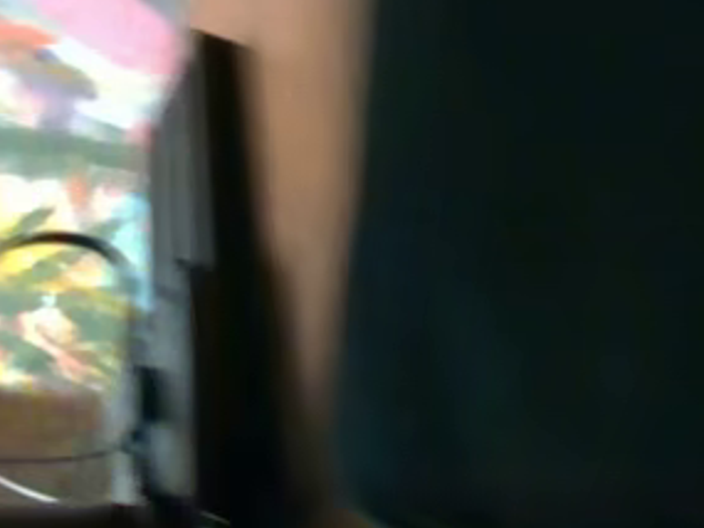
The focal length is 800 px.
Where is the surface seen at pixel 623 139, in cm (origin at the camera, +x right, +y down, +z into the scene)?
(4.3, -2.0, 12.9)

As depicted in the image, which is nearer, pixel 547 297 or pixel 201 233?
pixel 547 297

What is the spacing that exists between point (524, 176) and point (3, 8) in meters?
0.762

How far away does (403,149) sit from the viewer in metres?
0.183

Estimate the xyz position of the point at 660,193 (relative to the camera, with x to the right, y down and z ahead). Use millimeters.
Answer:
(46, -10, 121)

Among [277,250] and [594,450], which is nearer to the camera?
[594,450]

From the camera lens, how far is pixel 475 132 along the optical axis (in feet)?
0.531

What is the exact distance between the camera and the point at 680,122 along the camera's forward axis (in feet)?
0.393

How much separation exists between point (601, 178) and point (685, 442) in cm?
4.5

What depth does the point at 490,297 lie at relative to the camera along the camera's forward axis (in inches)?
5.88

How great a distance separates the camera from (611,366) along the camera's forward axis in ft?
0.402

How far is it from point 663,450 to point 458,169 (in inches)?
2.87

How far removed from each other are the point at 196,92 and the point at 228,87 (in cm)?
1.2

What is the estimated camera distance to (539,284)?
0.139 metres

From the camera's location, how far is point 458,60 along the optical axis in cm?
17.1

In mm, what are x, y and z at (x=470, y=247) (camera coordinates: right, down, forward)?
(23, -3, 156)

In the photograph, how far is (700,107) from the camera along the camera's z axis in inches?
4.61

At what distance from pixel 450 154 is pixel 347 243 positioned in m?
0.042

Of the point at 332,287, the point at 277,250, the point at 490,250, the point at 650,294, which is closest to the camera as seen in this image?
the point at 650,294

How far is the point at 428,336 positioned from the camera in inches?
6.43

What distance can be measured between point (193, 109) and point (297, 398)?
4.83 inches

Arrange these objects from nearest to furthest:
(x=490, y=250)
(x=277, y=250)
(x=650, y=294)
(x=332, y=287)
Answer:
(x=650, y=294) < (x=490, y=250) < (x=332, y=287) < (x=277, y=250)

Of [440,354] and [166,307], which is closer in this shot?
[440,354]
